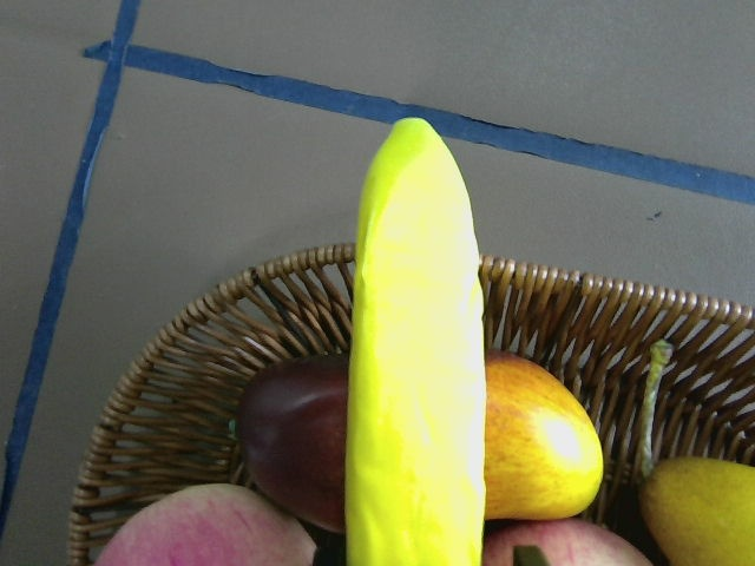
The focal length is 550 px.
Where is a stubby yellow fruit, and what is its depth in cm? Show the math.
Pixel: (544, 454)
Edges: (543, 368), (543, 518)
Apparent span = 518 - 368 = 150 px
True span ≈ 4.6 cm
Depth = focal length × true span / apparent span = 550 × 4.6 / 150 = 16.9 cm
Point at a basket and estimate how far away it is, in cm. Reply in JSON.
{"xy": [161, 441], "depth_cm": 21.4}
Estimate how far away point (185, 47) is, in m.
0.246
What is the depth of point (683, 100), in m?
0.211
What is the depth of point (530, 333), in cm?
19.5
